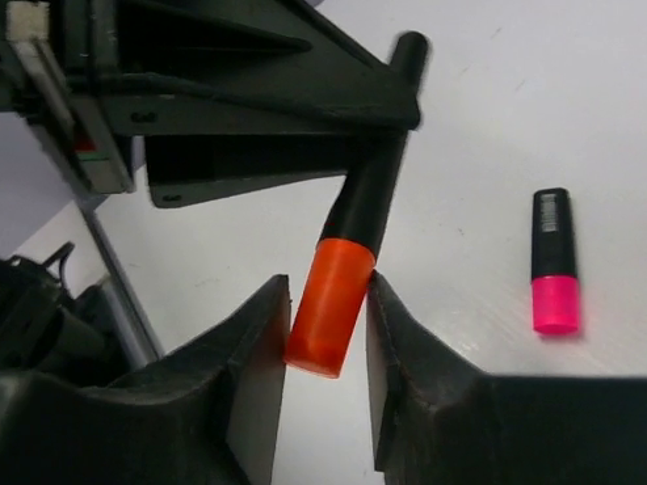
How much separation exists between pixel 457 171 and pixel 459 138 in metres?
0.037

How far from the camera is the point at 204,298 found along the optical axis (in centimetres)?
47.3

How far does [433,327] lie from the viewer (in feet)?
1.129

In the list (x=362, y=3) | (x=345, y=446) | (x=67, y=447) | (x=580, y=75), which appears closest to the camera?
(x=67, y=447)

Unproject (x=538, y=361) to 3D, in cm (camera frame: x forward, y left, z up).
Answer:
(29.9, -12.6, -7.0)

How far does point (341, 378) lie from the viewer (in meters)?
0.357

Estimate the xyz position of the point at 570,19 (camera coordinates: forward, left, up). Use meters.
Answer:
(0.445, -0.223, 0.203)

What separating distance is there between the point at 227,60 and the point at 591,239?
279 mm

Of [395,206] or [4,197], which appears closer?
[395,206]

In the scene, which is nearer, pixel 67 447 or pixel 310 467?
pixel 67 447

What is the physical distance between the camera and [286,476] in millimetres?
338

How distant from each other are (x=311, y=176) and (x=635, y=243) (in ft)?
0.803

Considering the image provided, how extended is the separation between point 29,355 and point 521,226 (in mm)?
382

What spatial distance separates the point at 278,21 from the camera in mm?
136

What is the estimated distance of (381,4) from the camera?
2.029 feet

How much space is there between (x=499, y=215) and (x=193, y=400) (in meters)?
0.337

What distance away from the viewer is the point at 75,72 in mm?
105

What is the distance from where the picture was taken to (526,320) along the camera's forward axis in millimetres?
315

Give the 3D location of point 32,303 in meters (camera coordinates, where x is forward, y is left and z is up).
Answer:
(0.396, 0.219, -0.046)

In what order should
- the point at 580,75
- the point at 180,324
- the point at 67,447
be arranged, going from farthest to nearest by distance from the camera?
the point at 180,324, the point at 580,75, the point at 67,447

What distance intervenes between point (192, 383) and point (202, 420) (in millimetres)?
11

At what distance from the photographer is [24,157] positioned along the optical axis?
641mm
